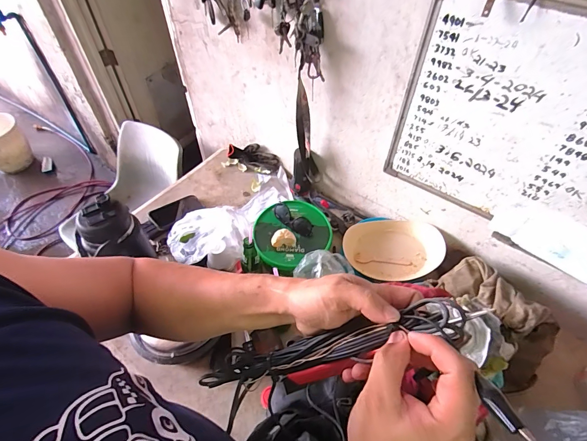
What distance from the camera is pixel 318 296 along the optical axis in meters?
0.31

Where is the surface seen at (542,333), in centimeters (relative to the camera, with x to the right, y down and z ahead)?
(56.2, 25.6, 74.9)

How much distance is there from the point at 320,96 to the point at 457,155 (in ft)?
1.28

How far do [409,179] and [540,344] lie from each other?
1.605 ft

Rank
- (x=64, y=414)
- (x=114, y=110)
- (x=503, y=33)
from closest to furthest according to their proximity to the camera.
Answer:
(x=64, y=414)
(x=503, y=33)
(x=114, y=110)

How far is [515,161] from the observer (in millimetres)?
693

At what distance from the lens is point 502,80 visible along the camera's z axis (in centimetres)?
61.6

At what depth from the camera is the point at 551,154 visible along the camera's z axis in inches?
25.23

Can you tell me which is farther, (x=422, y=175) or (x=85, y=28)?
(x=85, y=28)

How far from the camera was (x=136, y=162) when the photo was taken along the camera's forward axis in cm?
154.8

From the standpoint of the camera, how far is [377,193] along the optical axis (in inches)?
40.35

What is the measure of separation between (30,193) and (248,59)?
2.11 metres

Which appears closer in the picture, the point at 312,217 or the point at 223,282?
the point at 223,282

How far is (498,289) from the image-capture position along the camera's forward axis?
2.563 ft

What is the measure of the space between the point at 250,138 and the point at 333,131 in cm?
36.9

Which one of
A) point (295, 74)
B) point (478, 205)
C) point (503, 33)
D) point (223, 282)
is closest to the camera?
point (223, 282)

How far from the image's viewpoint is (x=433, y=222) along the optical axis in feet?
3.14

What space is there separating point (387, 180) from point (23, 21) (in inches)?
77.62

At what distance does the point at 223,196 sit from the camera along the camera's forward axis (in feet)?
3.81

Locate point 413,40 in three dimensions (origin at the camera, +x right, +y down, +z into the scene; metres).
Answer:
(0.251, -0.376, 0.692)

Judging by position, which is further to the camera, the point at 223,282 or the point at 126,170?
the point at 126,170

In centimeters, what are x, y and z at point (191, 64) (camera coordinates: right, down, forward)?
(-35.9, -54.6, 116.4)

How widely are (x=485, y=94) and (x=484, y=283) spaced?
1.430 ft
